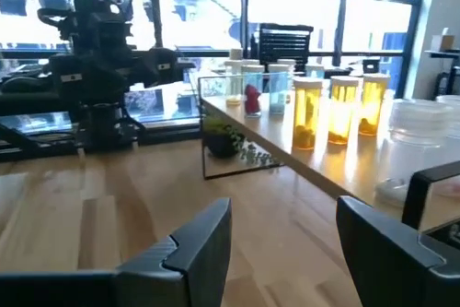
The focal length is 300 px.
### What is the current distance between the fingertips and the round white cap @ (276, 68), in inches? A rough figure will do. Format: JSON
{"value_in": 12}

